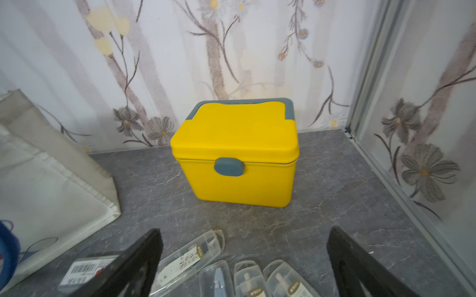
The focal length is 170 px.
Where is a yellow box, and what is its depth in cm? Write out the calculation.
Location: (235, 145)
Edges: (174, 156), (298, 151)
Apparent span = √((298 − 174)² + (156 − 151)²) = 124 px
Physical span ≈ 19.8 cm
Depth = focal length × physical span / apparent span = 170 × 19.8 / 124 = 27.1 cm
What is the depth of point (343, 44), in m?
0.393
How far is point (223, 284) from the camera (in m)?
0.252
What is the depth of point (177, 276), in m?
0.257
